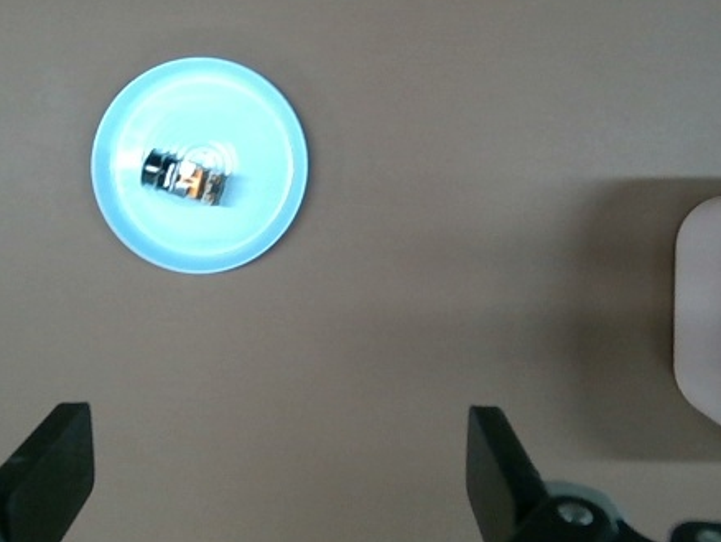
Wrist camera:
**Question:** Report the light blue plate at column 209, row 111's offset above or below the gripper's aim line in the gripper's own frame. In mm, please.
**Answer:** Looks like 105 mm up.

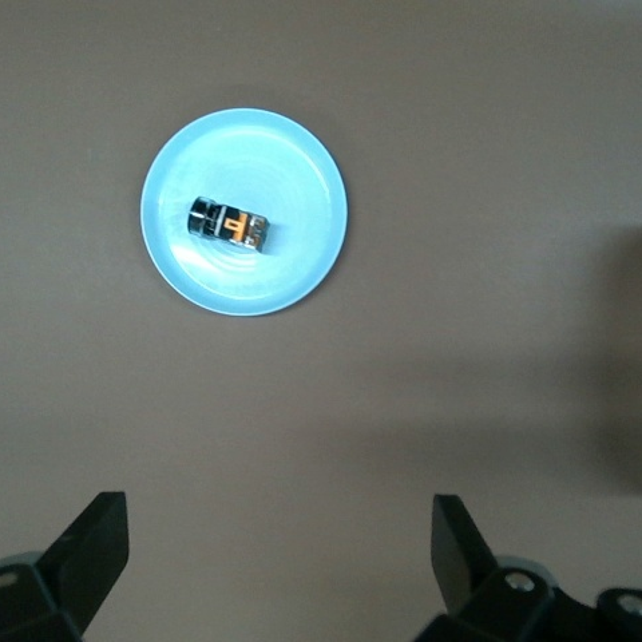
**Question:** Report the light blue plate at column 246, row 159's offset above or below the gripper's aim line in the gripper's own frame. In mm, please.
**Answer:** Looks like 188 mm up.

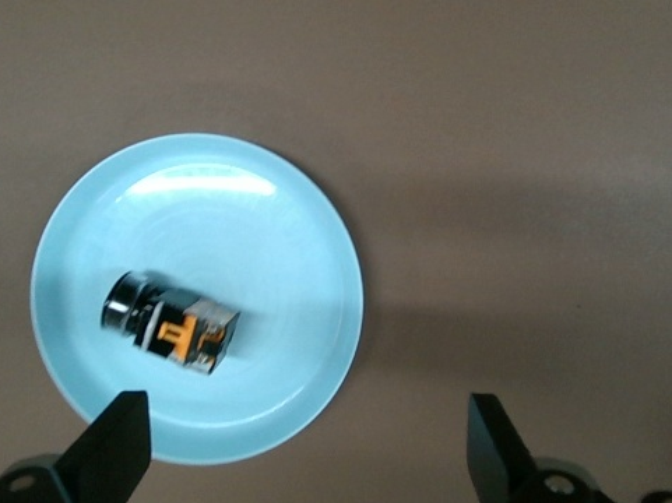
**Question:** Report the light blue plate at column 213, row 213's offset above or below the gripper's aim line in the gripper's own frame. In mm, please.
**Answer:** Looks like 52 mm up.

